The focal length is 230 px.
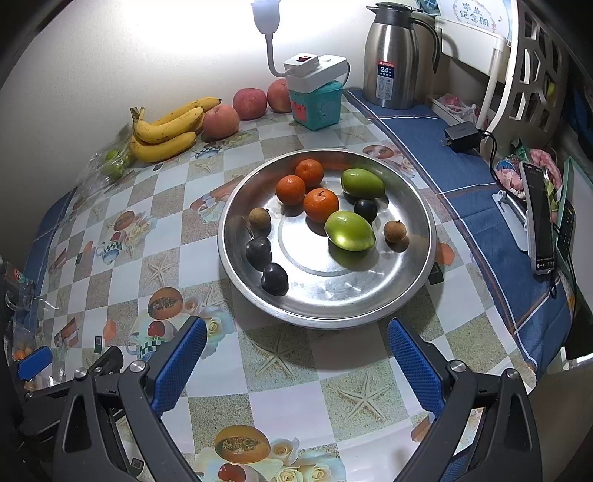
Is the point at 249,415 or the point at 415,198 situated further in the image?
the point at 415,198

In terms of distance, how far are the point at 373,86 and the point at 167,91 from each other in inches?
18.79

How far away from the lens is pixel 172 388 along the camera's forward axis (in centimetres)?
6.7

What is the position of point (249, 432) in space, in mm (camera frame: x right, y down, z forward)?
(-41, 159, 154)

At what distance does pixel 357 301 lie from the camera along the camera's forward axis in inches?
8.31

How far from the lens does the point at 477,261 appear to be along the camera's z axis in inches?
8.41

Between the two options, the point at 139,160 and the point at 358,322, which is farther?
the point at 139,160

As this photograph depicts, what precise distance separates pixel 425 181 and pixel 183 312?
364 mm

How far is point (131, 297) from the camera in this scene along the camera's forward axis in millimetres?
237

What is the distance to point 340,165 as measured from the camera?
0.29 meters

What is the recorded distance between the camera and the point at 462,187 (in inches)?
10.78

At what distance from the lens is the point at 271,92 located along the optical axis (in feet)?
1.25

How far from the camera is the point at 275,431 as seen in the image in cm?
15.5

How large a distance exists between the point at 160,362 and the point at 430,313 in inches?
8.96

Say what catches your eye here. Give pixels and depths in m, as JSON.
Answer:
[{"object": "steel tray", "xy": [370, 284], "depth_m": 0.219}]

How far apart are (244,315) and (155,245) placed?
0.17 m

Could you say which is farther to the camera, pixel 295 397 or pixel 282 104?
pixel 282 104

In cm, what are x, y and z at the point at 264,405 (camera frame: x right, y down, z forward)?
(-2.8, 13.4, 17.0)
